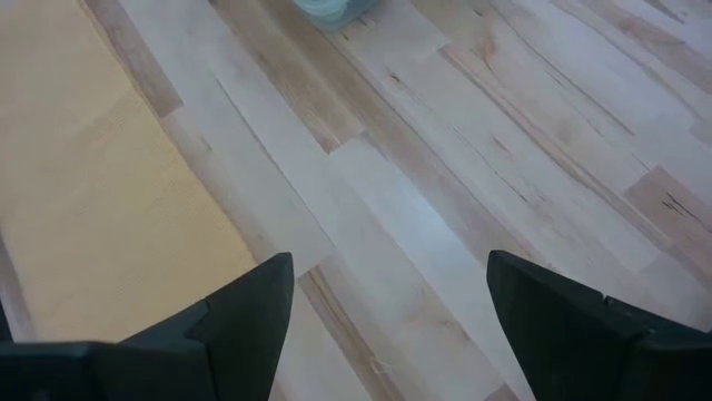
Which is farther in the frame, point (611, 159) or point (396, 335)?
point (611, 159)

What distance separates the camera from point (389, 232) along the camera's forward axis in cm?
31.2

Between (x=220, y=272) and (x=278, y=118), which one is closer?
(x=220, y=272)

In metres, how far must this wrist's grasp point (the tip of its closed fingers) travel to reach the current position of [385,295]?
0.194

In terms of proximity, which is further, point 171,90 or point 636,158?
point 171,90

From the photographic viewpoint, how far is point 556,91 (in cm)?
34.1

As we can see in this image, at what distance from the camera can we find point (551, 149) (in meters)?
0.322

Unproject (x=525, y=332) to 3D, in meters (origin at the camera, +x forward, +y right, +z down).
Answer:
(0.087, 0.040, 0.031)

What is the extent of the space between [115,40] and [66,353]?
50.9 centimetres

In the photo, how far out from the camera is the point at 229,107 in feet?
1.223

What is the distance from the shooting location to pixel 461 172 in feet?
1.062

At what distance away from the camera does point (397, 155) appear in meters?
0.335

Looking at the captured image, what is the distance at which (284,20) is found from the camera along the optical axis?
0.406 m

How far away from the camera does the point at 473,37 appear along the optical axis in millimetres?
372

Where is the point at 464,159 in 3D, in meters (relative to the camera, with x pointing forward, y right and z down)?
(0.328, 0.097, -0.039)

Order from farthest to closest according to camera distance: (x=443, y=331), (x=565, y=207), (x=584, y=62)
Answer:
(x=584, y=62) → (x=565, y=207) → (x=443, y=331)

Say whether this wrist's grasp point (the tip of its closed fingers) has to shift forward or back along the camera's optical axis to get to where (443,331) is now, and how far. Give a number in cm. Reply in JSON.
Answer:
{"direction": "forward", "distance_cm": 17.2}

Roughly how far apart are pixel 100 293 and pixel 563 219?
39.5cm

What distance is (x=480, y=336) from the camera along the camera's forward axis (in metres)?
0.277

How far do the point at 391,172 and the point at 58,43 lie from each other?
0.412m

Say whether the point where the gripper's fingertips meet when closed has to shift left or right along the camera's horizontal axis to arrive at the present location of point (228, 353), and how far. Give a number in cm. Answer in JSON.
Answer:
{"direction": "left", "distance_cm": 3.4}

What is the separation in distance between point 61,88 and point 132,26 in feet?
0.356

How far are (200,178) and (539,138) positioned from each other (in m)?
0.319

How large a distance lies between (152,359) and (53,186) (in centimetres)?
40.9

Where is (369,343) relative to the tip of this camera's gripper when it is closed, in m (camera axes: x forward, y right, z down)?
(0.174, -0.001, 0.092)

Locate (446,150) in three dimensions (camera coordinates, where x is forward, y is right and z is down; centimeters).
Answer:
(33.2, 8.2, -4.8)

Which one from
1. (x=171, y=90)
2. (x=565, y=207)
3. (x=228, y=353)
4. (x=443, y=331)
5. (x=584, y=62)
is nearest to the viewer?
(x=228, y=353)
